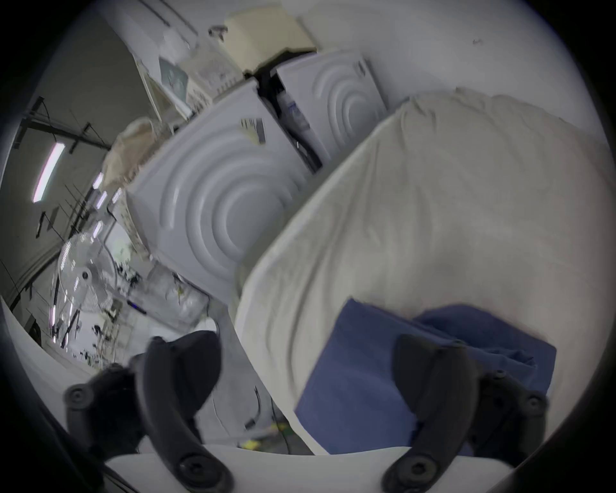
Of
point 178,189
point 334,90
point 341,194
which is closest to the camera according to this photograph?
point 341,194

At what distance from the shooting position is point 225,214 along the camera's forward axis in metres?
0.502

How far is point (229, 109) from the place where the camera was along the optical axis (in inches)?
15.59

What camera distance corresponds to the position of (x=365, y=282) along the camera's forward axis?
0.732ft

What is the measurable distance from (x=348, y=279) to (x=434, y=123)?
0.474m

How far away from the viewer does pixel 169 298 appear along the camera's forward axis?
124.8cm

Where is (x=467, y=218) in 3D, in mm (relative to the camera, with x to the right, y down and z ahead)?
(212, -39, 181)

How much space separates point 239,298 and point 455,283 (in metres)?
0.386

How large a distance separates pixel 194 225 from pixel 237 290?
23.5 centimetres

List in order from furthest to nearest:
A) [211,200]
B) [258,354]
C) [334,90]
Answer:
[334,90] → [211,200] → [258,354]

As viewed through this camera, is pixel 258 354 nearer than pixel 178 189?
Yes

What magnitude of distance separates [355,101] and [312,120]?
11.06 inches

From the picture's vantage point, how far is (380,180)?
0.313 meters

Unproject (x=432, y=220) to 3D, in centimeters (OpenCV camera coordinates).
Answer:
(17.1, -3.6, 21.3)

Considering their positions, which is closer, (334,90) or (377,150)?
(377,150)

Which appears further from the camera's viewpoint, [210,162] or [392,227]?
[210,162]

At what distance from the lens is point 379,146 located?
386 millimetres

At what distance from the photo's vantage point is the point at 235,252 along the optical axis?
55.3 cm

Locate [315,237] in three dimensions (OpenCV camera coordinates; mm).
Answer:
(12, -18, 324)

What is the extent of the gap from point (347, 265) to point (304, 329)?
0.108 m

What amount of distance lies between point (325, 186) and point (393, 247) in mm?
233

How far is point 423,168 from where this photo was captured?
271 mm

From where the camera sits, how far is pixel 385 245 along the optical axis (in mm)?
236
